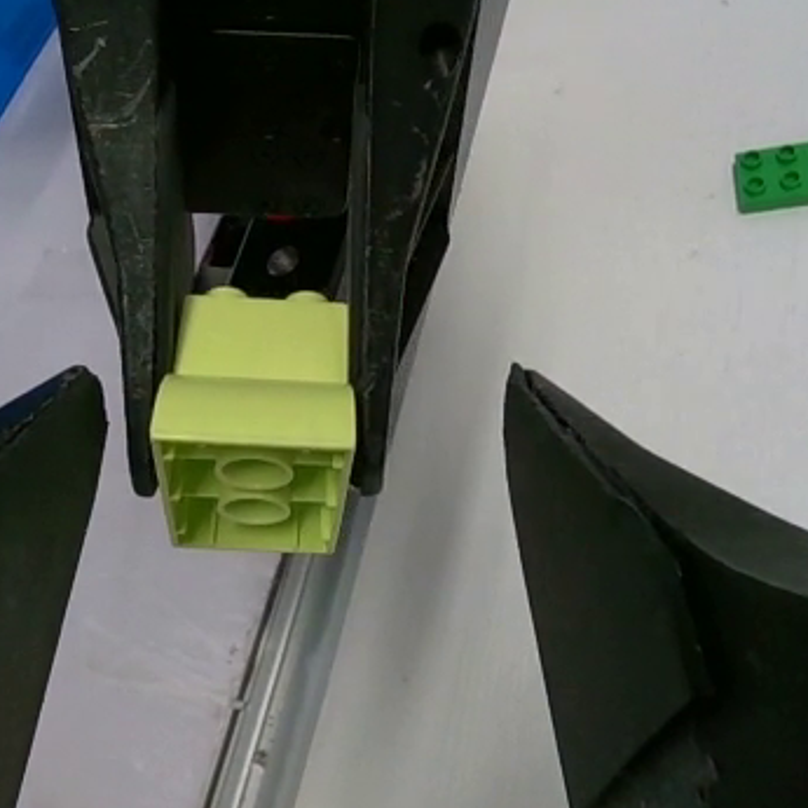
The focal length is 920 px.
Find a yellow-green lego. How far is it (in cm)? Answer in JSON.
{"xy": [256, 418], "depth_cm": 14.7}
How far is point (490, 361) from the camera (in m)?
0.469
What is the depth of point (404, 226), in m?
0.162
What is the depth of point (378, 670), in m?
0.410
